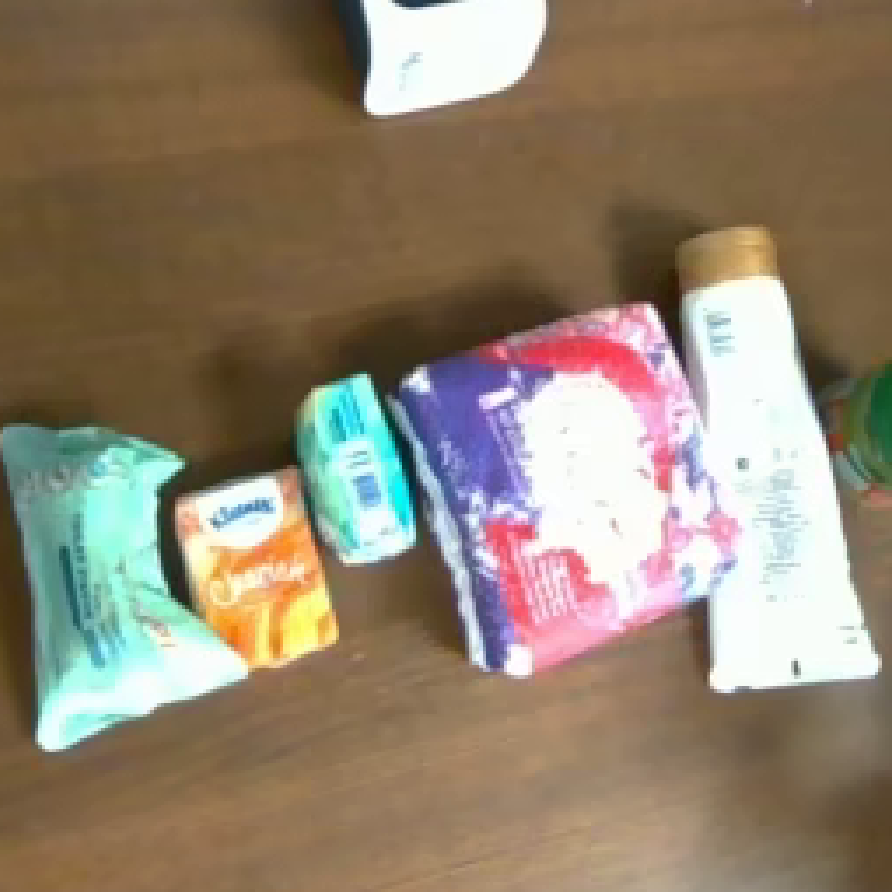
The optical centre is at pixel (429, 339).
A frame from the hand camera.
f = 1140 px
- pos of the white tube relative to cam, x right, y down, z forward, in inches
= (6.6, 5.4, 20.5)
